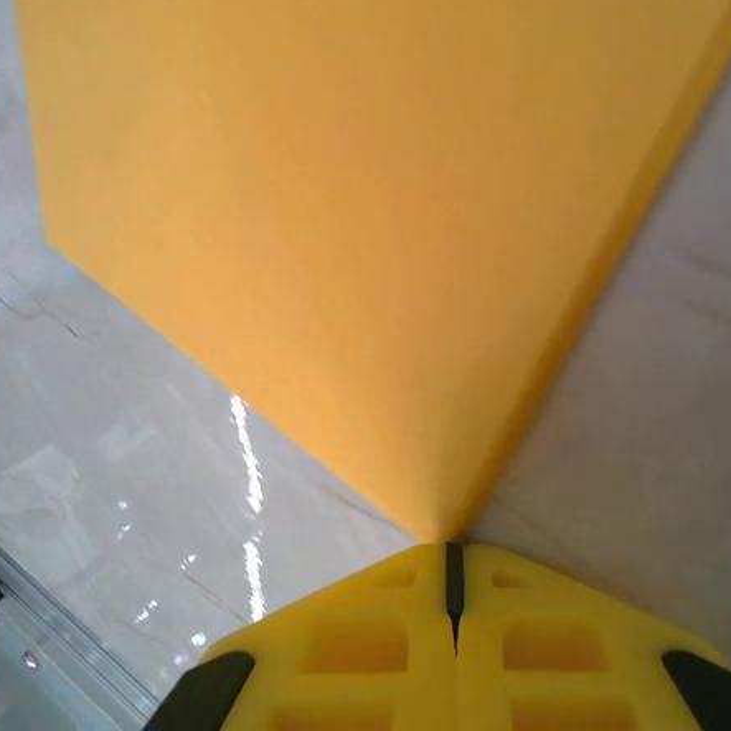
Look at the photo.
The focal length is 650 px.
**Question:** Find the gripper-frame vertical offset from the pointing axis to the orange-yellow paper sheet seen at (363, 169). [m] No need to be exact.
**Answer:** up: 0.06

**Question:** what's the side-to-side gap from the fingers to the orange-yellow paper sheet seen at (363, 169)
[m] No need to be exact.
**Answer:** left: 0.01

**Question:** What distance is the orange-yellow paper sheet seen at (363, 169) from the camera at? [m] No need to be exact.
**Answer:** 0.07

